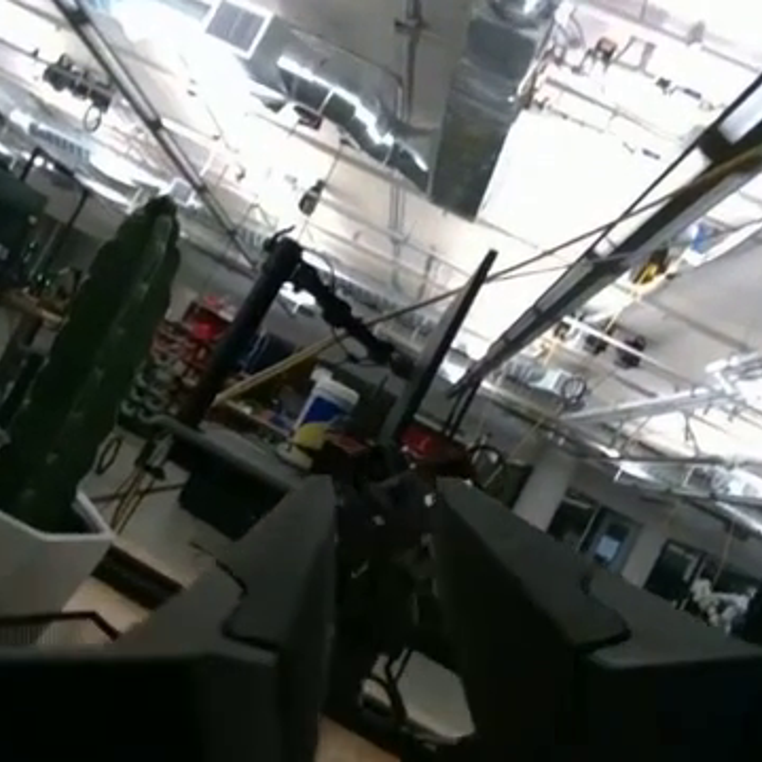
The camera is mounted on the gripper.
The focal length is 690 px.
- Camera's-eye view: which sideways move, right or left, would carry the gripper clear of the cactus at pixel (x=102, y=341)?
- Right
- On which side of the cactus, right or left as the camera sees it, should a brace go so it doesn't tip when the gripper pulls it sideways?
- Right
